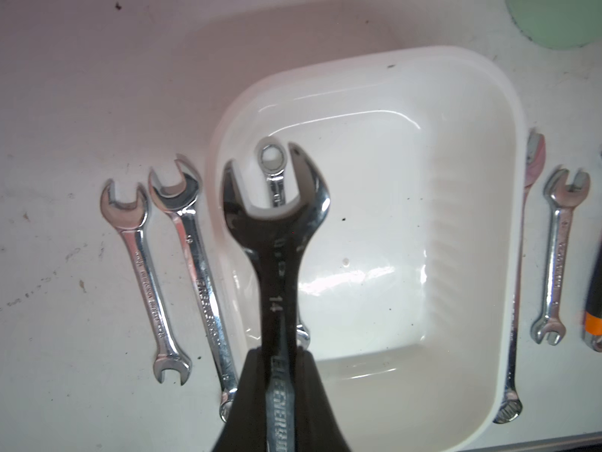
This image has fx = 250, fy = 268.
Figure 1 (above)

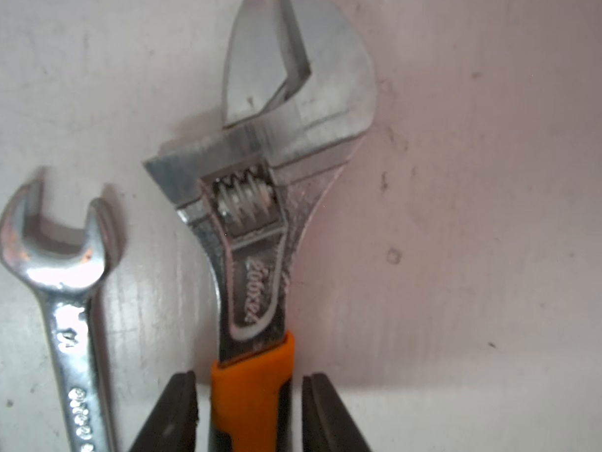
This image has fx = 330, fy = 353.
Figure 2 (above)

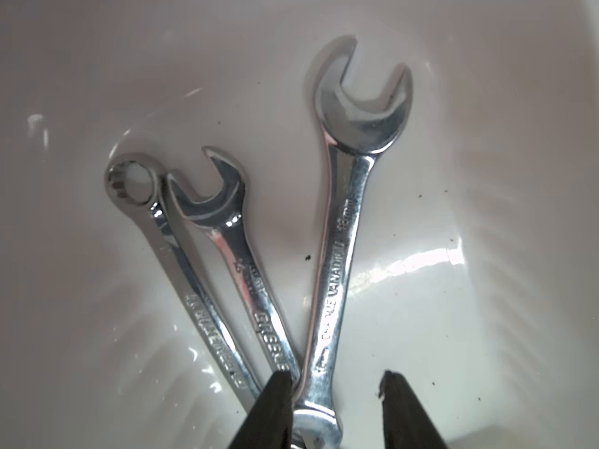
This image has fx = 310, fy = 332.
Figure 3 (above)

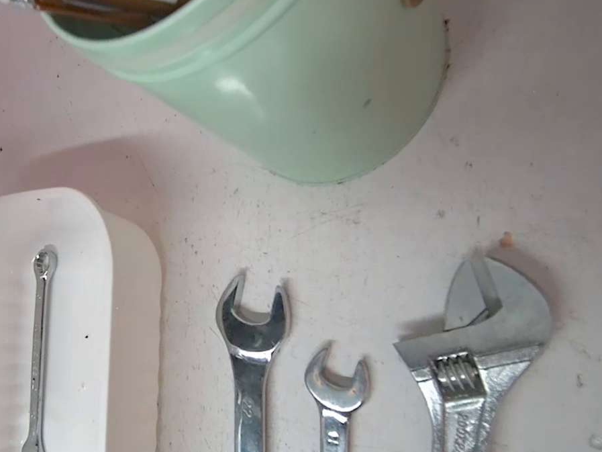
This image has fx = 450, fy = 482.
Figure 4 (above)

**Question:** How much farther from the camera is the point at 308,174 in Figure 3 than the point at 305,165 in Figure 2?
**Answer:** 40 mm.

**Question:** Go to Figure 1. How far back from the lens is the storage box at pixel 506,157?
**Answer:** Approximately 145 mm.

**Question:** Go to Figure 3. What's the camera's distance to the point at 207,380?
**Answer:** Approximately 160 mm.

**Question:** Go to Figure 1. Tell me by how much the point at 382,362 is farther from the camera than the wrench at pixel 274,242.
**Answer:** Approximately 159 mm.

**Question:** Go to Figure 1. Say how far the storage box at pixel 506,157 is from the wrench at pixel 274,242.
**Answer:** Approximately 140 mm.

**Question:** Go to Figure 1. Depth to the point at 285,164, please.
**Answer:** Approximately 187 mm.

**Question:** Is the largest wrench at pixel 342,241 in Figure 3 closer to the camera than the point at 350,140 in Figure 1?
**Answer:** Yes.

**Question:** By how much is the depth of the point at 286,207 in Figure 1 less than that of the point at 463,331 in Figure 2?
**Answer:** 28 mm.

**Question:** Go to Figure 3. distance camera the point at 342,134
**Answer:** Approximately 114 mm.

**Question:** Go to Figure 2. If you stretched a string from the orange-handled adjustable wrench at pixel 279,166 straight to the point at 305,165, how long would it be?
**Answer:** Approximately 6 mm.

